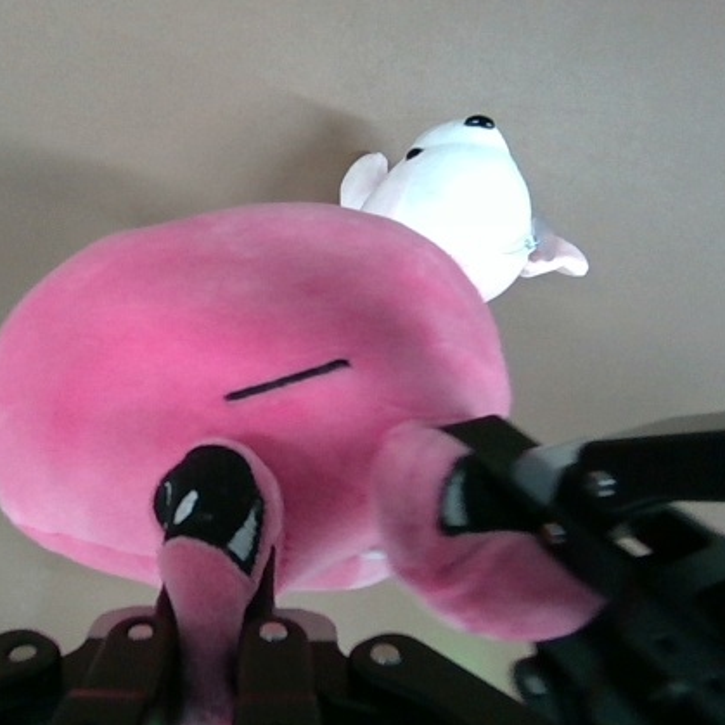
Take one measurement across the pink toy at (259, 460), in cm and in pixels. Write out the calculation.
Real size ≈ 14.4 cm
Edges: (32, 536), (506, 378)
Apparent size = √((506 - 32)² + (536 - 378)²) = 500 px
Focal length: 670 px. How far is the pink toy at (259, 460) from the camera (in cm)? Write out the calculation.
Distance = focal length × real size / apparent size = 670 × 14.4 / 500 = 19.3 cm
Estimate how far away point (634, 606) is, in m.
0.143
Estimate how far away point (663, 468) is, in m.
0.143
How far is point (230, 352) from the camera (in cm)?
17.8
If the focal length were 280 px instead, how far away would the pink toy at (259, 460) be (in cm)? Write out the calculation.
Distance = focal length × real size / apparent size = 280 × 14.4 / 500 = 8.1 cm
